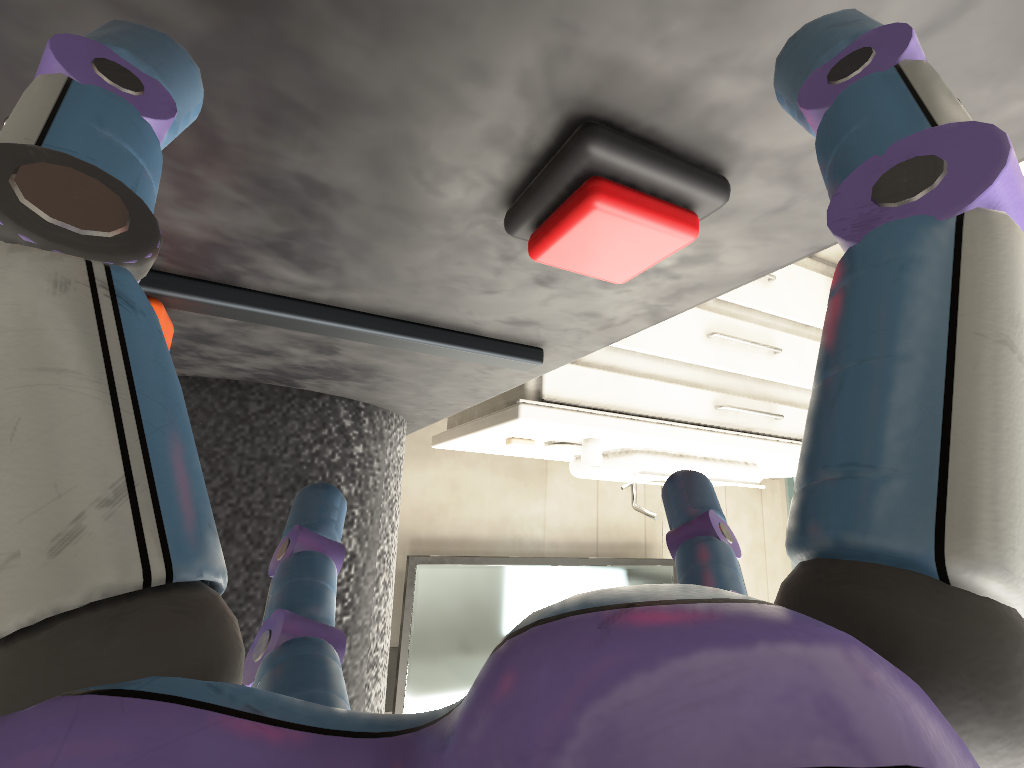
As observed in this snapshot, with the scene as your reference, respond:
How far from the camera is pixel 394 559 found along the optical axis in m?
0.773

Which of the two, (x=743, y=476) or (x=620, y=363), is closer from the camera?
(x=620, y=363)

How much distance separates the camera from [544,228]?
8.46 inches

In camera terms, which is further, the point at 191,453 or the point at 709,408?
the point at 709,408

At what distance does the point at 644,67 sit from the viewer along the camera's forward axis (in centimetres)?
16.0

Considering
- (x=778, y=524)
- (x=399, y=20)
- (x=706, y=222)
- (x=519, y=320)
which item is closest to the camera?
(x=399, y=20)

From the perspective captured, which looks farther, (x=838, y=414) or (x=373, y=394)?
(x=373, y=394)

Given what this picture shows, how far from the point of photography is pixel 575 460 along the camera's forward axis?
2.002 m

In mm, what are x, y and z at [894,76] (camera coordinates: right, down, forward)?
(65, -52, 87)

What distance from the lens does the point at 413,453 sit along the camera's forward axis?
7.333 ft

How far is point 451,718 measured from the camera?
0.042 m

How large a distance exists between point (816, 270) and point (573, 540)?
5.238ft

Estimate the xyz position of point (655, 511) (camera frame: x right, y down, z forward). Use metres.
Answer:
(0.764, 0.679, 2.734)

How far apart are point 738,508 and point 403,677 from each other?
206.8 cm

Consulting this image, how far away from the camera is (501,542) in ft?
7.636

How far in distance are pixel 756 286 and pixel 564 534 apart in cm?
139.1

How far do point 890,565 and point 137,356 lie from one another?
3.42 inches

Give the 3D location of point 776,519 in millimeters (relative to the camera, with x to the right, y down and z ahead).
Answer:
(1602, 820, 3109)

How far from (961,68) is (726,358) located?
1.685 meters

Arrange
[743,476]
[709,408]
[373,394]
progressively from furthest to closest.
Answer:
[743,476], [709,408], [373,394]

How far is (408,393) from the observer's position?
0.633 m

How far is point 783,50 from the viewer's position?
0.120 m

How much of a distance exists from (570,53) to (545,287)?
0.167m
